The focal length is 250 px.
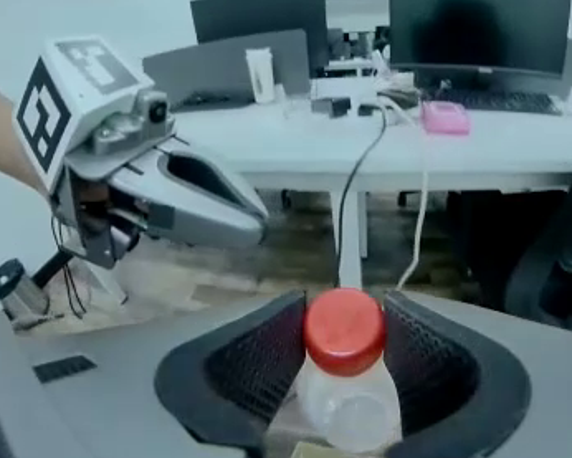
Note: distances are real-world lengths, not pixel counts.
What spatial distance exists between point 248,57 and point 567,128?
993 millimetres

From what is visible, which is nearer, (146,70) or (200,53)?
(200,53)

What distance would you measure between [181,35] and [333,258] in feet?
8.212

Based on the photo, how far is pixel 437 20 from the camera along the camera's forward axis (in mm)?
449

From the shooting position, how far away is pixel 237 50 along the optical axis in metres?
0.824

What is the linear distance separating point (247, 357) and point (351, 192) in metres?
0.402

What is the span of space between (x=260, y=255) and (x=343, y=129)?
969 mm

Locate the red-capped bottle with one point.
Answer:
(331,404)

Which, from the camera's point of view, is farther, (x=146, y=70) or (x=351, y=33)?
(x=351, y=33)

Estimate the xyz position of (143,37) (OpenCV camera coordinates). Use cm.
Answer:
(-132.6, -150.0, 167.9)

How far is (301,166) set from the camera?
0.416 m

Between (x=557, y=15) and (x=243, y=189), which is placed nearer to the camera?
(x=243, y=189)

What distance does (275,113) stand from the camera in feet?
2.299

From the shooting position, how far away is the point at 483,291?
0.506 meters

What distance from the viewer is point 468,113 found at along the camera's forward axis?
48.1cm

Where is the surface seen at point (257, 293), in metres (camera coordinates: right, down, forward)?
(-0.132, 0.288, 1.169)

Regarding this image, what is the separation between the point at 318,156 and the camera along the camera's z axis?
1.331ft

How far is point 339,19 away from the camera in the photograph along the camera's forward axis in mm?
2366
